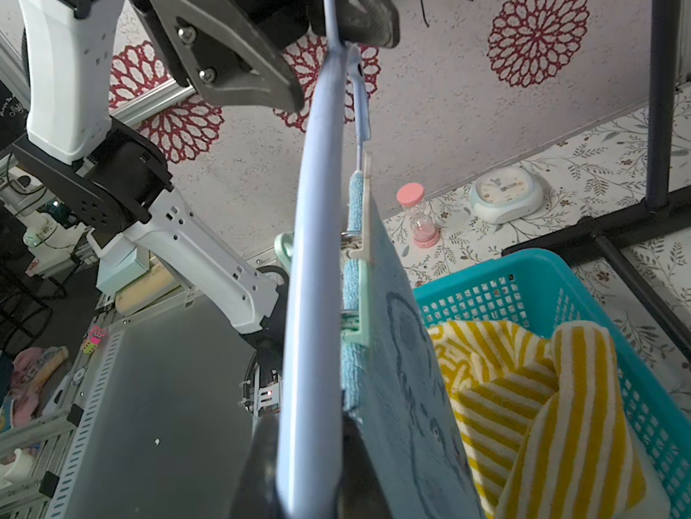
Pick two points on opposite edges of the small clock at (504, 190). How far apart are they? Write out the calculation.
Physical size: about 9.2 cm
Edges: (498, 168), (514, 219)
Size in the image = sqrt((514 - 498)^2 + (219 - 168)^2) = 53 px
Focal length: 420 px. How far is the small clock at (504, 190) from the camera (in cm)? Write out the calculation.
Depth = focal length * physical size / size in the image = 420 * 9.2 / 53 = 72.9 cm
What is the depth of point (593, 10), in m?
0.703
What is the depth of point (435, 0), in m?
0.676
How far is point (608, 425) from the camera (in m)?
0.330
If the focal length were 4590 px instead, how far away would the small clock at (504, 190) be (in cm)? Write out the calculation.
Depth = focal length * physical size / size in the image = 4590 * 9.2 / 53 = 796.8 cm
